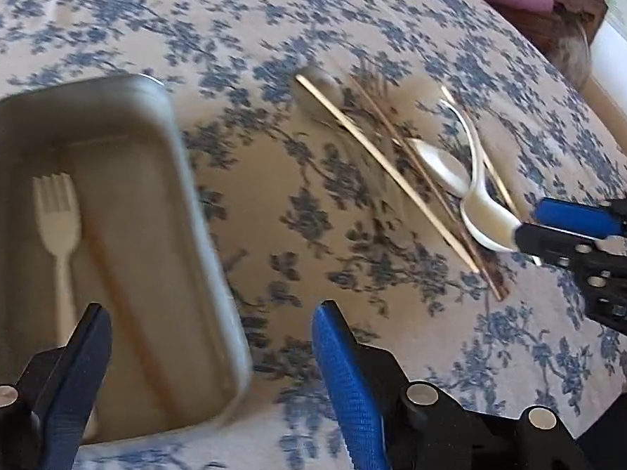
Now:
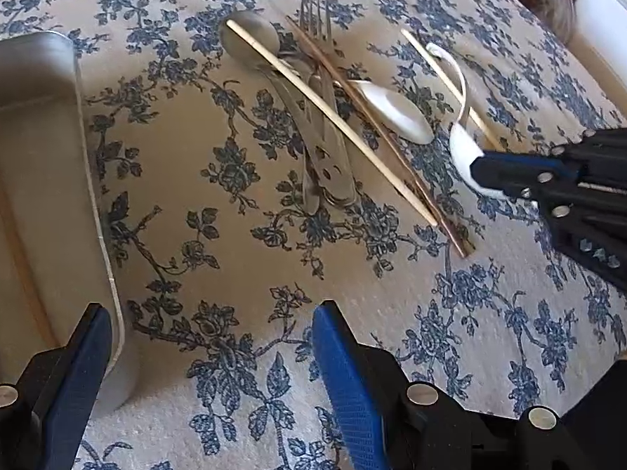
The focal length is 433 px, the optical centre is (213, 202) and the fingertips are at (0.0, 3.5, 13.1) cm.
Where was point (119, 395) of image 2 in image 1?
[216, 420]
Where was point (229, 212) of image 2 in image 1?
[307, 257]
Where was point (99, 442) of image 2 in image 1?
[195, 462]
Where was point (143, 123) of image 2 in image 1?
[224, 168]
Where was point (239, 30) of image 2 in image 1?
[309, 85]
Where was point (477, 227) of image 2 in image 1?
[511, 274]
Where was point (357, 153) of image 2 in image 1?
[413, 206]
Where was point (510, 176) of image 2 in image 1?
[549, 244]
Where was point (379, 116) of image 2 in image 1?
[432, 173]
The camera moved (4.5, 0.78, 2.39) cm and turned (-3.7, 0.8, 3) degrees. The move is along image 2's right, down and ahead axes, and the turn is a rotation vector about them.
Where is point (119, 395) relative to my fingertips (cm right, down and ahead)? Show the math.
Match in image 1: (216, 420)
Lens distortion: too large to triangulate
Depth by eye ≈ 16.4 cm
Right of the camera ≈ -3.9 cm
Down from the camera ≈ 8.0 cm
From the fingertips = (right, down, depth) - fingertips = (-3.9, 8.0, 16.4) - (0.0, 3.5, 13.1) = (-3.9, 4.5, 3.3) cm
If I closed now, would that point be between the fingertips? no
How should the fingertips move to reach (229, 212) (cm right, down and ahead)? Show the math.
Match in image 1: (307, 257)
Lens distortion: small
With the camera's turn undone = (307, 257) rotated by (3.7, -0.8, -3) degrees = (302, 224)
Disparity in x = 302 - 229 = 73 px
Pixels from centre = 302 - 213 = 89 px
Depth = (focal length × move right - pixels from centre × move ahead) / disparity = (433 × 4.5 - 89 × 2.39) / 73 = (1948.5 - 212.71) / 73 = 1735.79 / 73 = 23.8 cm
Right of the camera = (x - centre x) × depth / focal length = (229 - 213) × 23.8 / 433 = 0.9 cm
Down from the camera = (y - centre y) × depth / focal length = (212 - 202) × 23.8 / 433 = 0.5 cm
From the fingertips = (right, down, depth) - fingertips = (0.9, 0.5, 23.8) - (0.0, 3.5, 13.1) = (0.9, -3.0, 10.7) cm
If I closed now, would that point be between the fingertips? no
